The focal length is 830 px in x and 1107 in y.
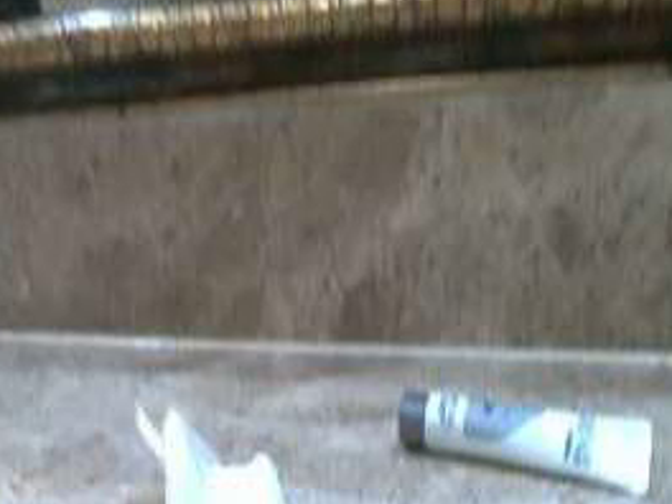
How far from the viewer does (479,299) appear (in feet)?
1.754

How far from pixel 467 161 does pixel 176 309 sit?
0.701 ft

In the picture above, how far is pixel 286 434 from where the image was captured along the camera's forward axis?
1.488ft

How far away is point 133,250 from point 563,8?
0.305 m

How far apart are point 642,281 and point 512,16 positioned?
139mm

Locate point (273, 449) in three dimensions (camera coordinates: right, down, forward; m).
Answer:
(-0.034, 0.079, 0.438)

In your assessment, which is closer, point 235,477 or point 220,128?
point 235,477

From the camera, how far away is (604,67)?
50.1cm

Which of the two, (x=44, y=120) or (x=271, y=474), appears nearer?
(x=271, y=474)

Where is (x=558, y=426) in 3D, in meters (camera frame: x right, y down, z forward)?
(0.102, 0.062, 0.403)

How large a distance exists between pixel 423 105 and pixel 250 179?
11.9 cm

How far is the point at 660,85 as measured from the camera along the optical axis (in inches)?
19.51

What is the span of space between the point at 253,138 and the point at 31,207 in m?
0.181

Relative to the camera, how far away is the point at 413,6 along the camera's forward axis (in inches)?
19.90

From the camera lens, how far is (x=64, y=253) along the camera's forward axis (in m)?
0.597

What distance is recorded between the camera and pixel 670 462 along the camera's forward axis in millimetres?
408

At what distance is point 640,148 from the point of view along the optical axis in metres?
0.503

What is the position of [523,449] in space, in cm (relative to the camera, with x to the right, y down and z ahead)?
(8.6, 7.0, 40.3)

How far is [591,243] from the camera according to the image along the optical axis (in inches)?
20.31

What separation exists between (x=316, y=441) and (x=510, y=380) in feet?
0.415
